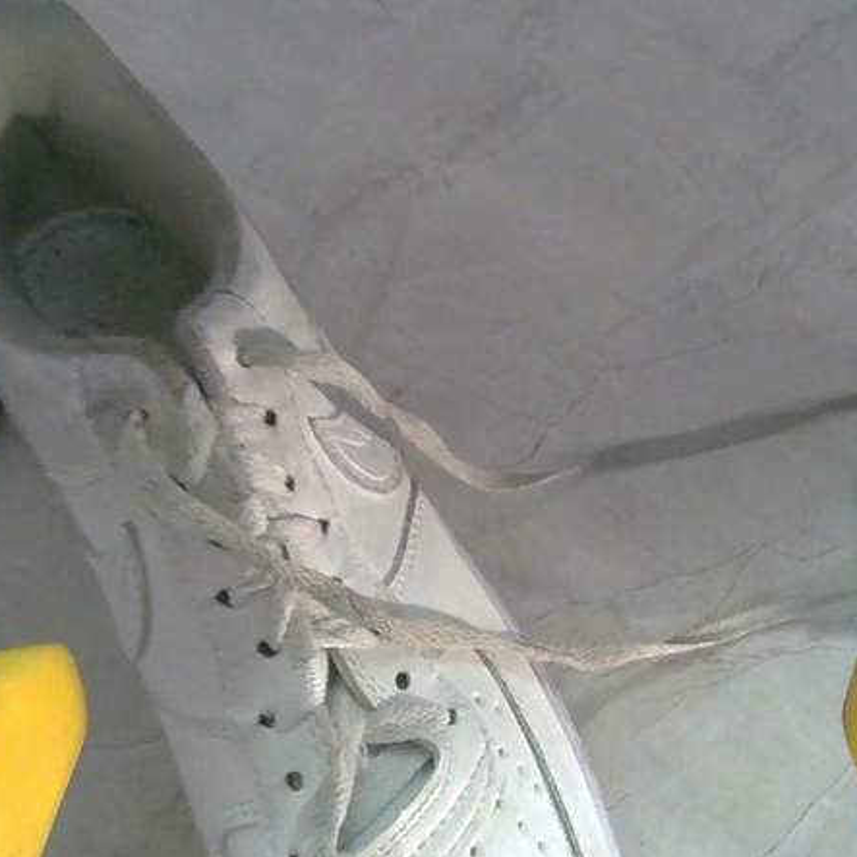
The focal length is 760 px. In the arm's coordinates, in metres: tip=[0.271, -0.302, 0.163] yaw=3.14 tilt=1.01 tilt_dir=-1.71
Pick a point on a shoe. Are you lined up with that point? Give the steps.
Shoe: pixel (291, 592)
Going straight down, the gripper lands at: (387, 757)
Error right in the image: about -0.022 m
Error up in the image: about 0.028 m
Image right, in the arm's axes = (cos(yaw), sin(yaw)) = (cos(3.14), sin(3.14)) = (-1.000, 0.002)
Image up, in the arm's axes = (-sin(yaw), cos(yaw)) = (-0.002, -1.000)
Move = error right * image right + error up * image up = -0.022 * (-1.000, 0.002) + 0.028 * (-0.002, -1.000) = (0.022, -0.028) m
New position = tip + move = (0.271, -0.302) + (0.022, -0.028) = (0.293, -0.330) m
Distance to move = sqrt(0.022^2 + (-0.028)^2) = 0.036 m
Lined up (within 0.02 m)? 0.036 >= 0.02, so no
